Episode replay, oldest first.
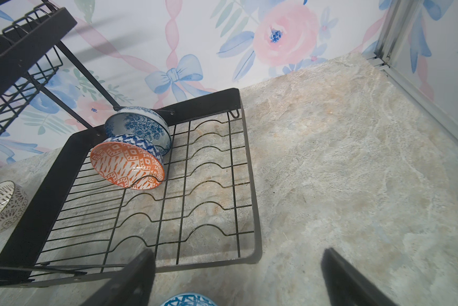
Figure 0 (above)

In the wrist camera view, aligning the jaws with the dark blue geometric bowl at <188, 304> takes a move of 52 mm left and 130 mm down.
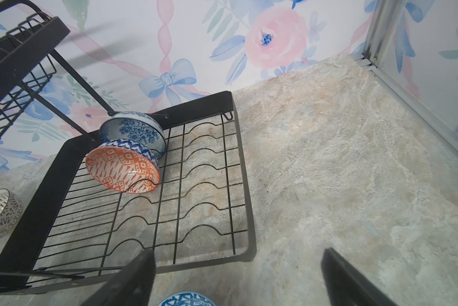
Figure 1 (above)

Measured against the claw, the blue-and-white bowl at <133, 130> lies left.
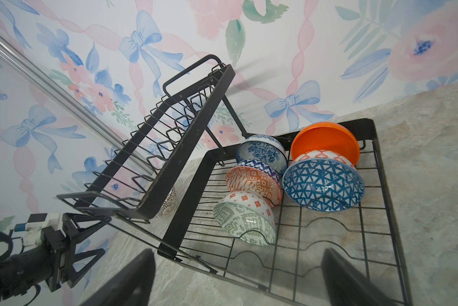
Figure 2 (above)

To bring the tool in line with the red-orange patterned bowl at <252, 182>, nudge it right.
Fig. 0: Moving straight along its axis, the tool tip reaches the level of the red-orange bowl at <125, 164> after 239 mm.
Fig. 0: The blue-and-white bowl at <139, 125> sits 350 mm from the gripper's fingertips.
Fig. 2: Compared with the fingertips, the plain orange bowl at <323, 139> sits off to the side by 161 mm right.
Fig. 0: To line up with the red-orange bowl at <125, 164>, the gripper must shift left.
